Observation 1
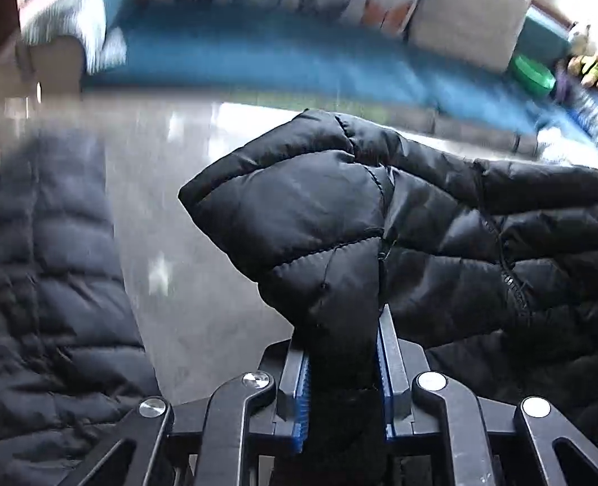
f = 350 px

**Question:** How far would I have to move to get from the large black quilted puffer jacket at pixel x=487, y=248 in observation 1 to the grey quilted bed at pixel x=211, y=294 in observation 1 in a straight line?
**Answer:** 20 centimeters

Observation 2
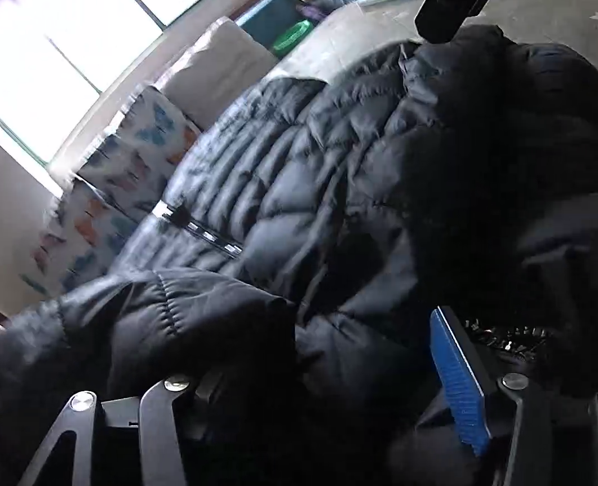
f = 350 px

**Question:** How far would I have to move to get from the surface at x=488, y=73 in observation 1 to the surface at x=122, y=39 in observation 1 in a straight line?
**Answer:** 146 centimeters

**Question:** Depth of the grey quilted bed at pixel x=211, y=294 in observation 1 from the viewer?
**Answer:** 26 centimeters

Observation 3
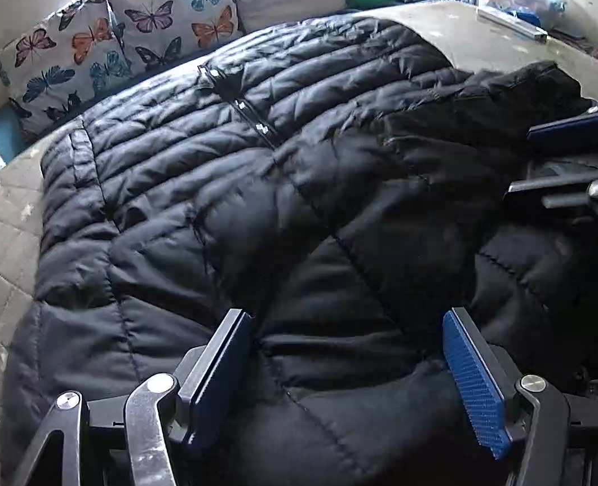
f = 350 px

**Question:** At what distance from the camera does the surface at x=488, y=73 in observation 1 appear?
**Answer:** 123 centimeters

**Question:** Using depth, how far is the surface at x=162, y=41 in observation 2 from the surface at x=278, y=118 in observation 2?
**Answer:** 223 centimeters

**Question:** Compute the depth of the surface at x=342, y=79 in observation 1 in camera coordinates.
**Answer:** 92 centimeters

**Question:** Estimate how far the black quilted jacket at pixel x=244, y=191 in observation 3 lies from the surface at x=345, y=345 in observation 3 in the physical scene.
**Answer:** 9 centimeters

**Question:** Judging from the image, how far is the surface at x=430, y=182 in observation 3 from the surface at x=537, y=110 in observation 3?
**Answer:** 11 centimeters

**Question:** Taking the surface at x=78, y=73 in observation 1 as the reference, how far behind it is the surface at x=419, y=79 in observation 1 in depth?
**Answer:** 38 centimeters

